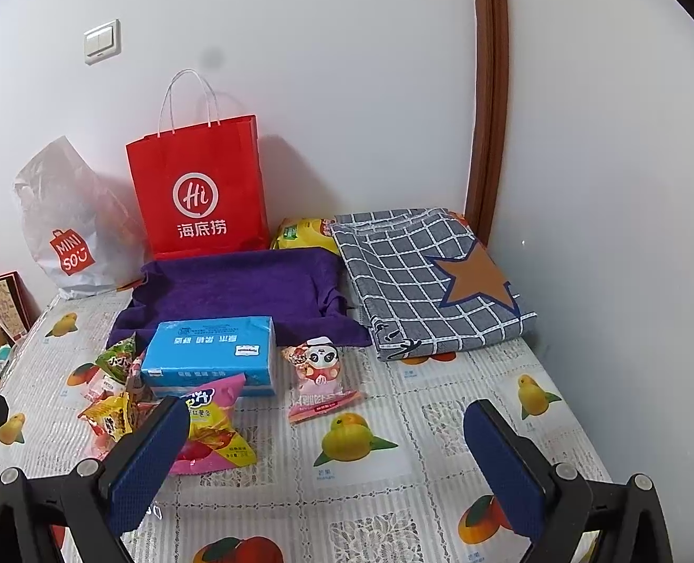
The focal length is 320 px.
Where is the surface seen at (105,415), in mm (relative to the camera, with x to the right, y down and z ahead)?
(-245, 133, 240)

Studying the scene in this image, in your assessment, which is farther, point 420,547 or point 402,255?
point 402,255

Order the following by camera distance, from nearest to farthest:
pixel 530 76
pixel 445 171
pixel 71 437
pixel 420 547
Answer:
1. pixel 420 547
2. pixel 71 437
3. pixel 530 76
4. pixel 445 171

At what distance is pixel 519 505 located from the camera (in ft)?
0.202

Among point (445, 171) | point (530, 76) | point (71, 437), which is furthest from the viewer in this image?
point (445, 171)

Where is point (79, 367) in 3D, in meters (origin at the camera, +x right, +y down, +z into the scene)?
(-0.403, 0.122, 0.352)

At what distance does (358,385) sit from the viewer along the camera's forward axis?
372mm

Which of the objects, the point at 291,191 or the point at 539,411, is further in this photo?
the point at 291,191

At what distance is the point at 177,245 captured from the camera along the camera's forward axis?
0.544 meters

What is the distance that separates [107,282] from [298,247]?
38.9 cm

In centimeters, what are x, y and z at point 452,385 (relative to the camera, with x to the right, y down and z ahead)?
(13.1, 12.6, 37.0)

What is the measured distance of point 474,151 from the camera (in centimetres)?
65.1

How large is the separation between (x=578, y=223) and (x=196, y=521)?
0.653m

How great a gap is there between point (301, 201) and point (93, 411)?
0.549 metres

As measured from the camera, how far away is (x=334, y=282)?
48.6 centimetres

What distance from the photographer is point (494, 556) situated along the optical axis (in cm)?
19.0

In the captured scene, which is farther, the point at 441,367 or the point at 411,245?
the point at 411,245

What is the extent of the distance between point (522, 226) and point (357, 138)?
379 mm

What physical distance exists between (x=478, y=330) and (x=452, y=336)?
0.050 m

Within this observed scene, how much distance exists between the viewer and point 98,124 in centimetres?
47.0

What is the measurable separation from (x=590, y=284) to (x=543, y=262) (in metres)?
0.128

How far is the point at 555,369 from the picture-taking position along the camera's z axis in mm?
502

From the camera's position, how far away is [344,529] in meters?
0.225
